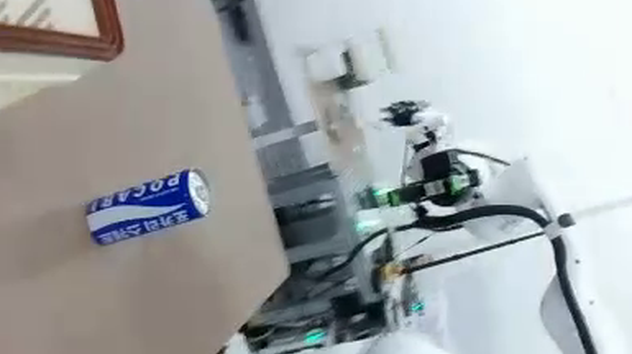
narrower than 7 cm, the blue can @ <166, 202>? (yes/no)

yes

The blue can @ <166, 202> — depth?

57.8 cm

